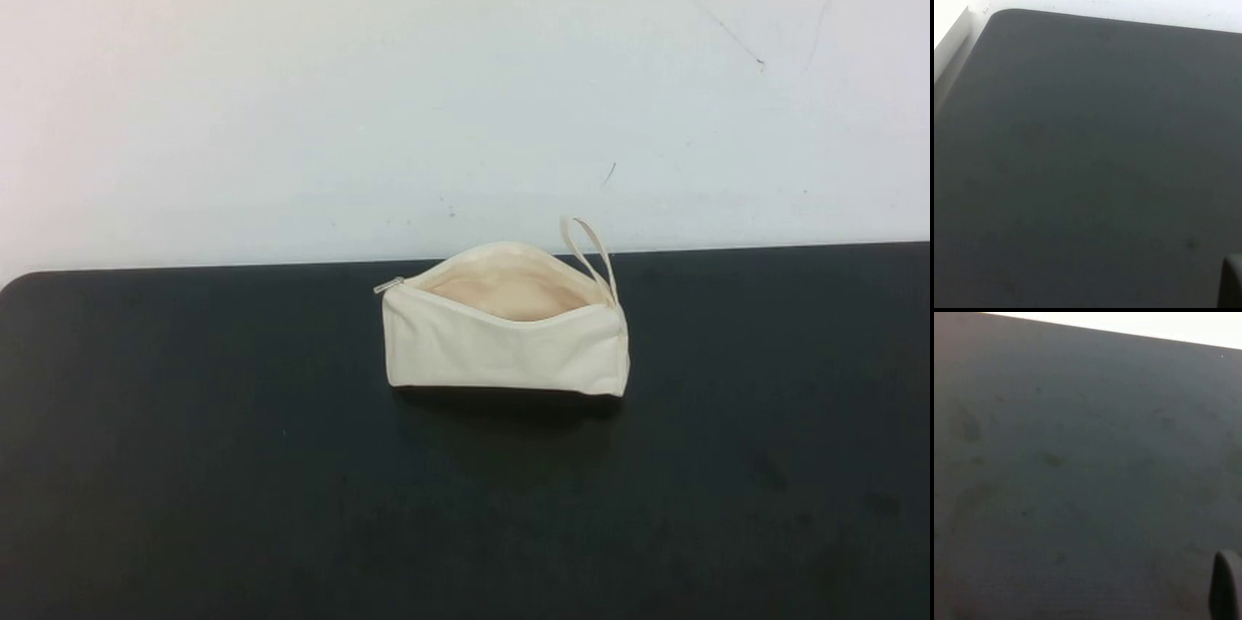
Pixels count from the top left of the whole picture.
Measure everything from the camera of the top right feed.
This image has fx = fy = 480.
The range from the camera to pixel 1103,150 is 0.39 m.
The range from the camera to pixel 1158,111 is 0.44 m.
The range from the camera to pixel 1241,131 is 0.43 m.
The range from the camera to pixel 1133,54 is 0.53 m.
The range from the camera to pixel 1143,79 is 0.48 m.
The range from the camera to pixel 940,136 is 0.39 m.
